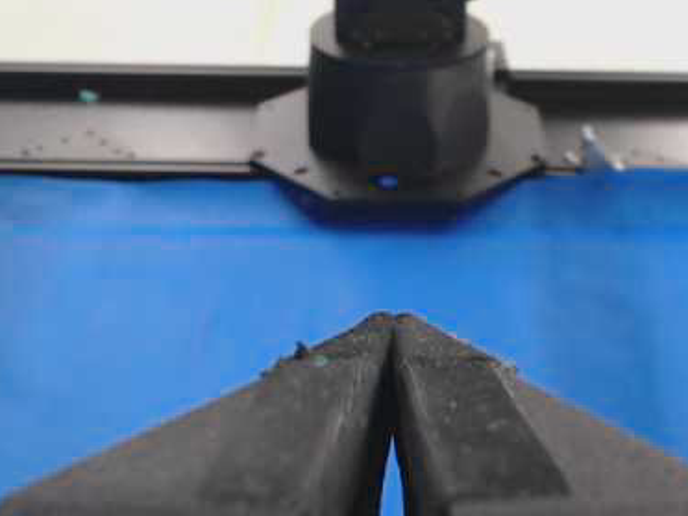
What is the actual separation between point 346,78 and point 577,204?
17.2cm

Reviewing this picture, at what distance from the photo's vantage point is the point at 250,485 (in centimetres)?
9.8

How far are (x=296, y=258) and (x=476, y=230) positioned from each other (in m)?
0.12

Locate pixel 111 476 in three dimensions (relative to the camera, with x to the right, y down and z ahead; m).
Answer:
(-0.019, 0.018, 0.098)

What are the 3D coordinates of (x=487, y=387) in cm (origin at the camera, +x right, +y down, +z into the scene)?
(1.5, 1.4, 12.4)

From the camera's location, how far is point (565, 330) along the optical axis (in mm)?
665

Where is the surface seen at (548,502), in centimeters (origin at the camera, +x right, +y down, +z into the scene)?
(1.6, 1.9, 9.2)

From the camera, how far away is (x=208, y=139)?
2.871 feet

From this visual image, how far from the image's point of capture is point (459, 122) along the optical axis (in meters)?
0.77

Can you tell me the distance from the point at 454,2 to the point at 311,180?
14.6 cm

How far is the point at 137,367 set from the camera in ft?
2.09

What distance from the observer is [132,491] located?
9.5cm

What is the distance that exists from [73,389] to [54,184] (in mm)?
215

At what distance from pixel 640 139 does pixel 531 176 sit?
13.6cm

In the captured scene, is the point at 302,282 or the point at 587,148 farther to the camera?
the point at 587,148

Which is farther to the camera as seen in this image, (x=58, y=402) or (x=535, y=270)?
(x=535, y=270)

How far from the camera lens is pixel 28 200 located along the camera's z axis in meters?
0.78

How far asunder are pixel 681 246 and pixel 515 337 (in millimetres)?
152

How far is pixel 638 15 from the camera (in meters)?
2.71

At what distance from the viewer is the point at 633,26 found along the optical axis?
2.66 meters

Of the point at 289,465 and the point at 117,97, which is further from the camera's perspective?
the point at 117,97

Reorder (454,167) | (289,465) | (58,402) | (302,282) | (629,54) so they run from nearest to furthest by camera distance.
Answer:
(289,465) < (58,402) < (302,282) < (454,167) < (629,54)

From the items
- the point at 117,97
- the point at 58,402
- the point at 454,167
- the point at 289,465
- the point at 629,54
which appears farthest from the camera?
the point at 629,54
